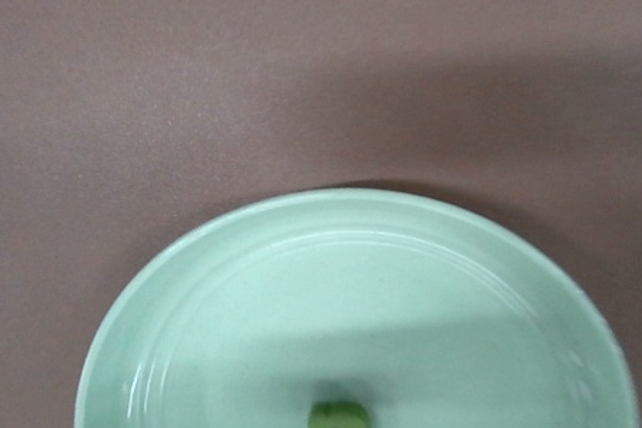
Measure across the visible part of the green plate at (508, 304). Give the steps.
True size ≈ 19.3 cm
Opposite edges: (76, 402), (637, 402)
Size in the image = 637 − 76 = 561 px
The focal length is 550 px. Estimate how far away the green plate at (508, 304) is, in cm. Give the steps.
Depth = focal length × true size / size in the image = 550 × 19.3 / 561 = 18.9 cm
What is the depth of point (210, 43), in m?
0.180
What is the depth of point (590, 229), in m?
0.198
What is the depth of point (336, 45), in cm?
18.0
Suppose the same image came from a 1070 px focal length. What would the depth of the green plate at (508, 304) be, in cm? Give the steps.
Depth = focal length × true size / size in the image = 1070 × 19.3 / 561 = 36.8 cm
